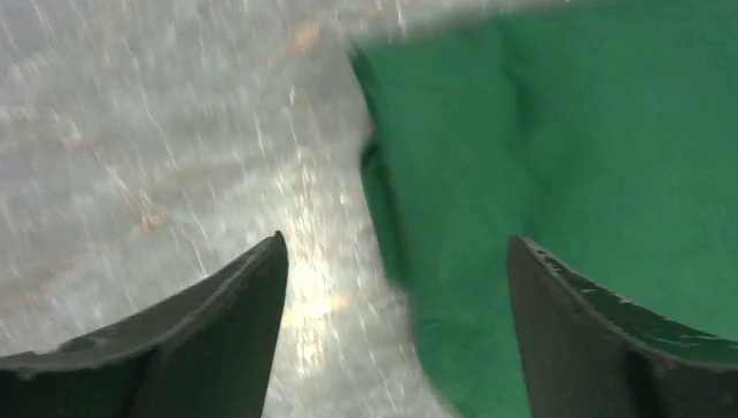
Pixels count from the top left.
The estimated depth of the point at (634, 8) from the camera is 0.30 metres.
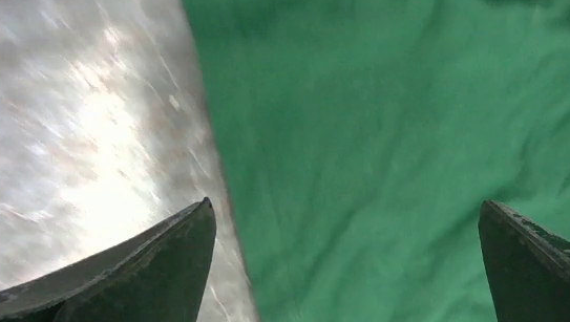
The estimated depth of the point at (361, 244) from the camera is 0.26 metres.
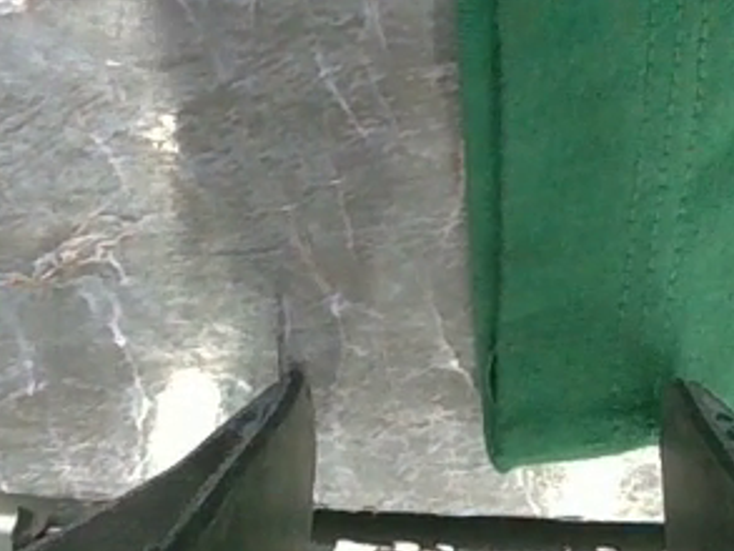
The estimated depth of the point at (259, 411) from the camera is 0.13 metres.
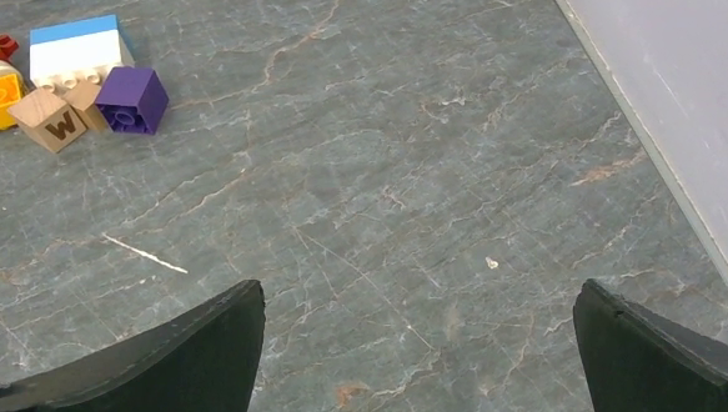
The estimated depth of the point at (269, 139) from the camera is 0.42 metres.
